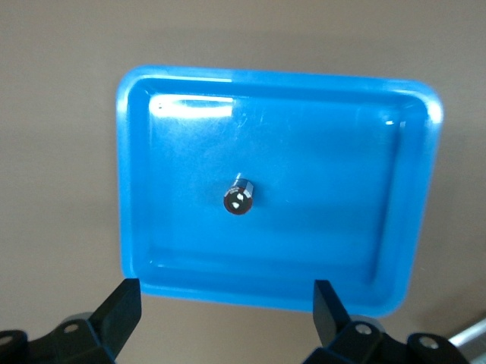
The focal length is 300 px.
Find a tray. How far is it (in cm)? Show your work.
Pixel: (132, 190)
Opposite edges: (119, 179), (426, 200)
Size in the image = √((426 − 119)² + (200 − 179)²) = 308 px
Physical size ≈ 33.3 cm
Distance from the camera = focal length × physical size ÷ size in the image = 300 × 33.3 ÷ 308 = 32.4 cm
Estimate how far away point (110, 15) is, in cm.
31.6
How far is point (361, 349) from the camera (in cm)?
9.4
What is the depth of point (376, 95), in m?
0.29
